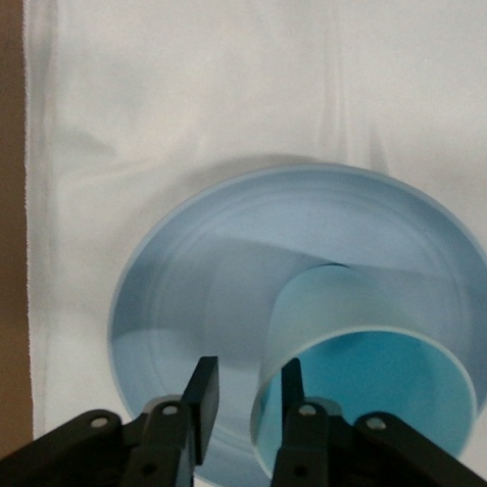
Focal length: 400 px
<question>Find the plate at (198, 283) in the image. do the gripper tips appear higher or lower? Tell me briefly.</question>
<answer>The gripper tips are lower in the image.</answer>
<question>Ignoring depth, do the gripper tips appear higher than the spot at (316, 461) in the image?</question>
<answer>Yes.</answer>
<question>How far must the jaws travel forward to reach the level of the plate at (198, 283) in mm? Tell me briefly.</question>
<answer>43 millimeters.</answer>
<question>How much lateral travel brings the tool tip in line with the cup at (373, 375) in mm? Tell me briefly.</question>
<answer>Should be 59 millimeters right.</answer>
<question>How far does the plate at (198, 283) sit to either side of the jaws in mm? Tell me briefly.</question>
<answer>Maybe 28 millimeters left.</answer>
